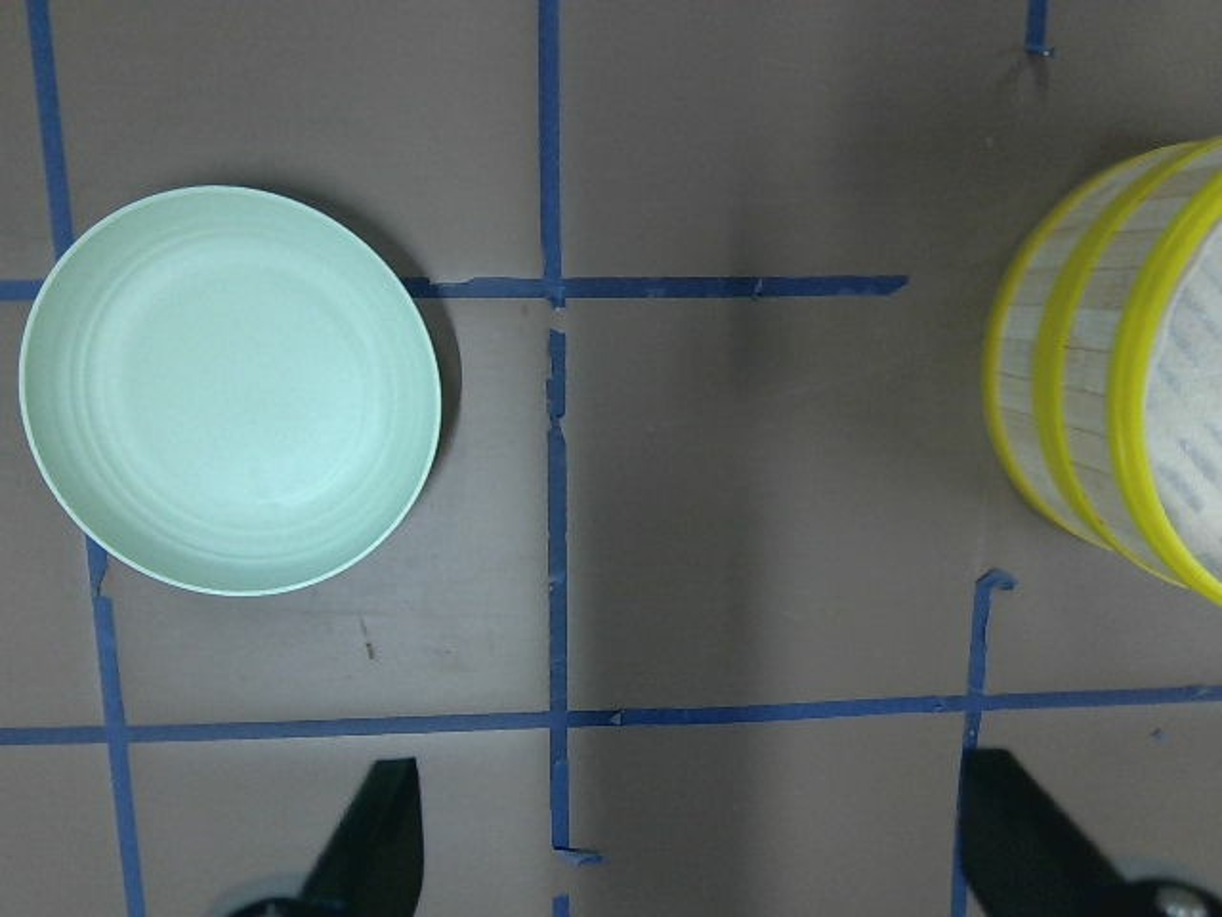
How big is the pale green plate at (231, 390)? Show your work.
Real span ≈ 19.7 cm
Edge pixels: (79, 241), (378, 541)
Span in the image = sqrt((378 - 79)^2 + (541 - 241)^2) = 424 px
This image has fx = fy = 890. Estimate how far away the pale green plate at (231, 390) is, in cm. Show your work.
Depth = focal length * real span / span in the image = 890 * 19.7 / 424 = 41.4 cm
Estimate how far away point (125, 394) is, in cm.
44.6
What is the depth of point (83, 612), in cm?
47.1
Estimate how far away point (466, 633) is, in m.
0.49
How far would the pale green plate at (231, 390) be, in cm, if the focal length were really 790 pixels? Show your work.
Depth = focal length * real span / span in the image = 790 * 19.7 / 424 = 36.7 cm
